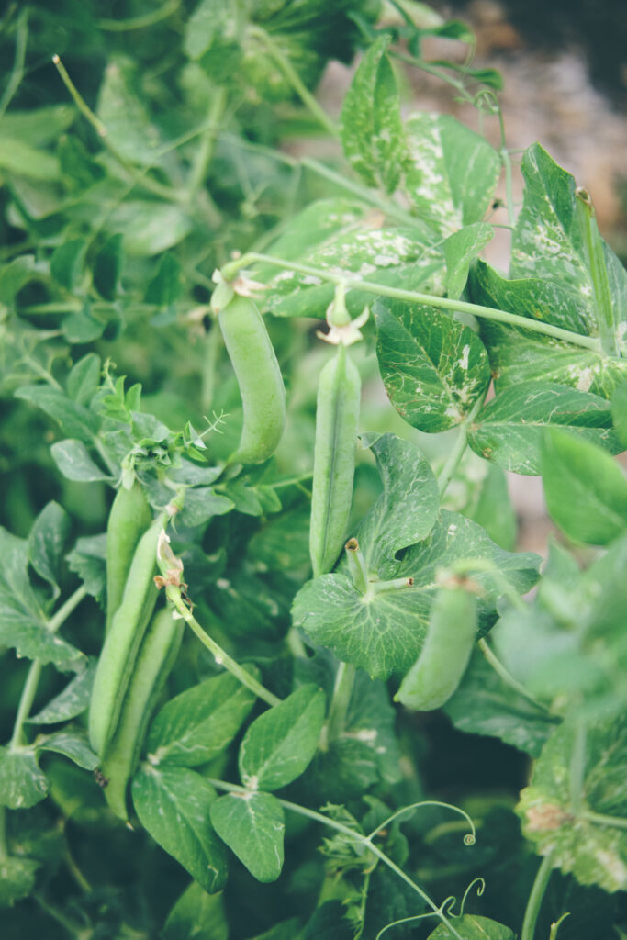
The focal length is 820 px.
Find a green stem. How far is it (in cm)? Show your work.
Location: (417, 297)
Opposite edges: (225, 266), (597, 340)
Size in the image = sqrt((597 - 225)^2 + (340 - 266)^2) = 379 px
True size ≈ 10.8 cm
Depth = focal length * true size / size in the image = 820 * 10.8 / 379 = 23.4 cm
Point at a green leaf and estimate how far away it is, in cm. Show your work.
Location: (407, 609)
Opposite edges: (311, 638), (535, 555)
Size in the image = sqrt((535 - 311)^2 + (638 - 555)^2) = 239 px
True size ≈ 6.8 cm
Depth = focal length * true size / size in the image = 820 * 6.8 / 239 = 23.3 cm
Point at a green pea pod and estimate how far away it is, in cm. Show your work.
Location: (123, 640)
Opposite edges: (93, 749), (161, 516)
Size in the image = sqrt((161 - 93)^2 + (749 - 516)^2) = 243 px
True size ≈ 7.3 cm
Depth = focal length * true size / size in the image = 820 * 7.3 / 243 = 24.6 cm
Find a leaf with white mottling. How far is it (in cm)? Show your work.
Location: (374, 119)
Opposite edges: (374, 42), (375, 187)
Size in the image = sqrt((375 - 374)^2 + (187 - 42)^2) = 145 px
True size ≈ 5.1 cm
Depth = focal length * true size / size in the image = 820 * 5.1 / 145 = 28.8 cm
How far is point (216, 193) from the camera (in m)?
0.399
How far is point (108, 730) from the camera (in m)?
0.251
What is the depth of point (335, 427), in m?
0.226
